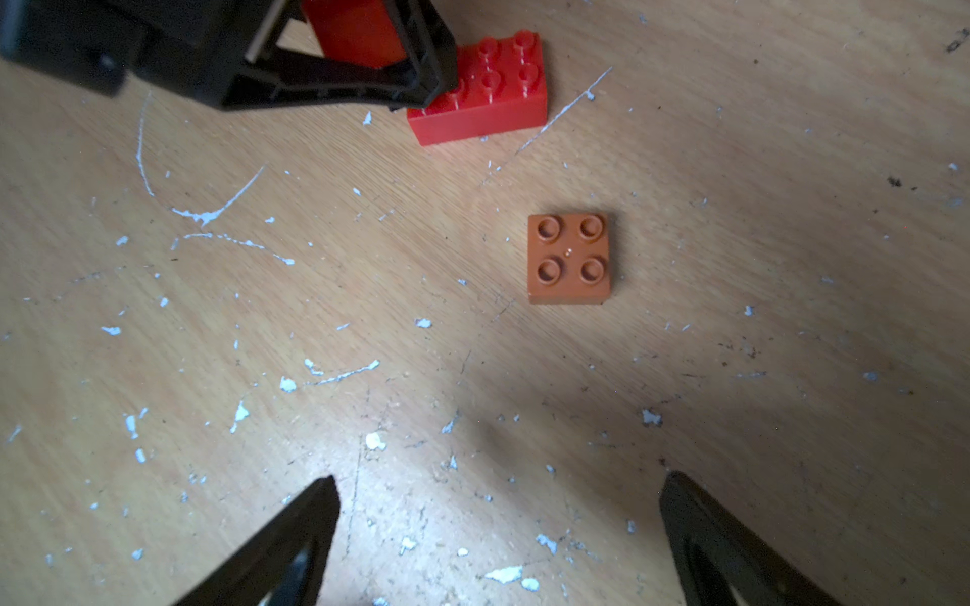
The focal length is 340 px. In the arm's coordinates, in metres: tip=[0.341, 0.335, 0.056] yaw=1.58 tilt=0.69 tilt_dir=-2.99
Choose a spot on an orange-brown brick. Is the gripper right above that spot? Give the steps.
Orange-brown brick: at (567, 238)
Going straight down, the gripper lands at: (505, 457)
Offset right in the image ~ 0.026 m
Offset up in the image ~ 0.081 m
Image right, in the arm's axes = (cos(yaw), sin(yaw)) = (cos(1.58), sin(1.58)) = (-0.009, 1.000)
Image up, in the arm's axes = (-sin(yaw), cos(yaw)) = (-1.000, -0.009)
Move = offset right * image right + offset up * image up = 0.026 * (-0.009, 1.000) + 0.081 * (-1.000, -0.009) = (-0.081, 0.025) m
New position = tip + move = (0.341, 0.335) + (-0.081, 0.025) = (0.260, 0.360) m
Length of the move = sqrt((-0.081)**2 + 0.025**2) = 0.085 m
Lined up (within 0.02 m)? 0.085 >= 0.02, so no
